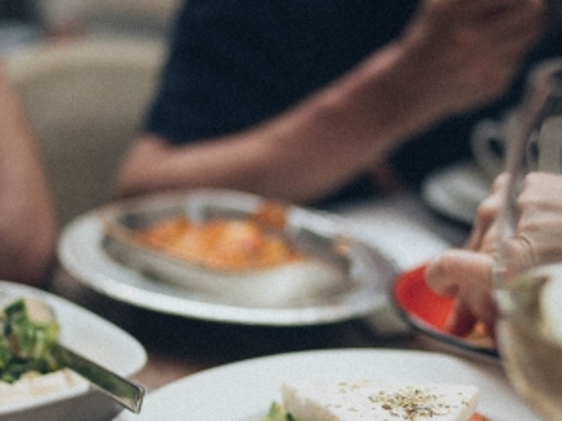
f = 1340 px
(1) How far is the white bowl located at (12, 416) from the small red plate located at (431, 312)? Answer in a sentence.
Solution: Measured in 3D, the distance from the white bowl located at (12, 416) to the small red plate located at (431, 312) is 11.5 inches.
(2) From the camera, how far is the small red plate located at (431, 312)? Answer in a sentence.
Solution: The small red plate located at (431, 312) lies at roughly 33.2 inches from the camera.
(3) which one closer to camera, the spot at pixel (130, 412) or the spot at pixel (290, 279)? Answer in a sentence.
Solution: When the spot at pixel (130, 412) and the spot at pixel (290, 279) are compared by distance to the camera, the closer is the spot at pixel (130, 412).
